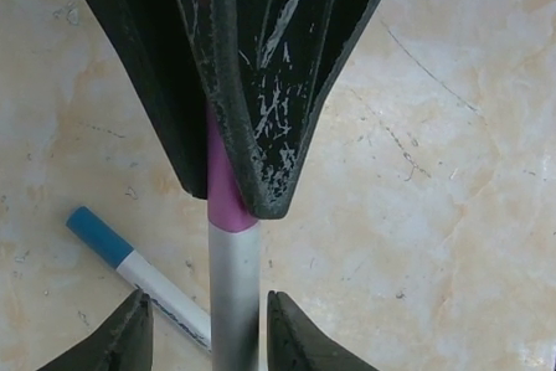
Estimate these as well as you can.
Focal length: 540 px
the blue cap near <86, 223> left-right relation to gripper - Left
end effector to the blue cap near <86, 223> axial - 7.6cm
